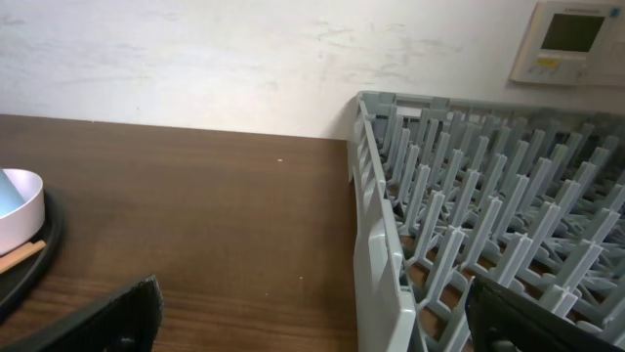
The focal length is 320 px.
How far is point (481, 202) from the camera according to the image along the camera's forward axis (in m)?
0.433

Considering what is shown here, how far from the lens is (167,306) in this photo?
28.3cm

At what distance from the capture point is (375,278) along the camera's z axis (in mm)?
244

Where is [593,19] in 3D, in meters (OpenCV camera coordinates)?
(0.465, -0.255, 0.515)

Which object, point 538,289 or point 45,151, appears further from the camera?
point 45,151

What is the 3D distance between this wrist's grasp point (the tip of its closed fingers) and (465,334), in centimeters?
20.1

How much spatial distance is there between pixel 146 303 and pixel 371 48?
21.57 inches

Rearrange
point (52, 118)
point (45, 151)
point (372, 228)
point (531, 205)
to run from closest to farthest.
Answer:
point (372, 228), point (531, 205), point (45, 151), point (52, 118)

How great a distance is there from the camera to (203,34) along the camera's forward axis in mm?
542

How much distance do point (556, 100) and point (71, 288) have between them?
78.1 cm

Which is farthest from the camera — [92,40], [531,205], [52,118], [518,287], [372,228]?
[52,118]

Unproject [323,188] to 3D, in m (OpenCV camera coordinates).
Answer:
(0.021, 0.020, 0.475)

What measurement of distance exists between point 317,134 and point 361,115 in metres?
0.173

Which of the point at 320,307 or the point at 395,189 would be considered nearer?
the point at 320,307

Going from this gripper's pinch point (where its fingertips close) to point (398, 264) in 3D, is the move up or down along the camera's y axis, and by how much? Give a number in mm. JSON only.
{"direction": "down", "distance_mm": 23}

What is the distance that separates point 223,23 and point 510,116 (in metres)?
0.531

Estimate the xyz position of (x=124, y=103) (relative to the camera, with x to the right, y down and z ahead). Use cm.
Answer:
(-35.6, -13.8, 60.5)

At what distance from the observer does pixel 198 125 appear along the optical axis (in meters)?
0.624

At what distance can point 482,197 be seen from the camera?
1.429 ft

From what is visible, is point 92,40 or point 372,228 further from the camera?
point 92,40

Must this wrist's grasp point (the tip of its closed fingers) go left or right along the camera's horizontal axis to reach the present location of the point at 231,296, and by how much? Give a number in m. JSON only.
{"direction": "left", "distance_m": 0.073}

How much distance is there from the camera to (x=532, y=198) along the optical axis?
443mm

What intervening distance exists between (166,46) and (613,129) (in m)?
0.783

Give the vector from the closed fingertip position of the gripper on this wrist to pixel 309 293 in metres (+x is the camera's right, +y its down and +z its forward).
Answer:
(0.000, 0.080, 0.211)

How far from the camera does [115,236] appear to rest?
13.96 inches

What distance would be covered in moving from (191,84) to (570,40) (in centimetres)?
66.6

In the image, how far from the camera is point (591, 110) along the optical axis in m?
0.591
